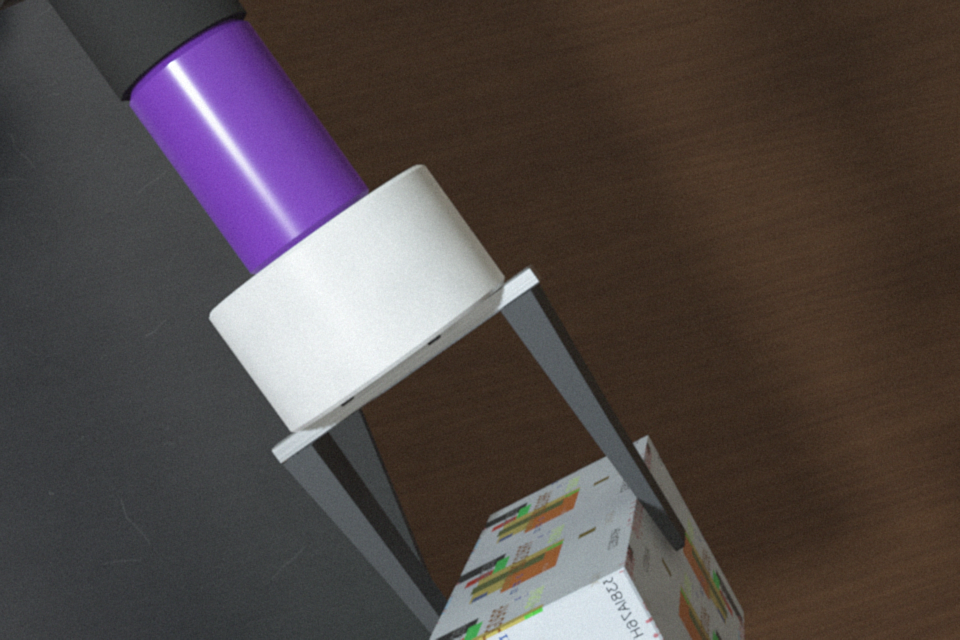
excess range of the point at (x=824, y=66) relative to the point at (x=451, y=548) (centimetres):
40
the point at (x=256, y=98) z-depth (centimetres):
57
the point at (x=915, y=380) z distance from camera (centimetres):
170
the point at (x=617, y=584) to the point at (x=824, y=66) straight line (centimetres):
154
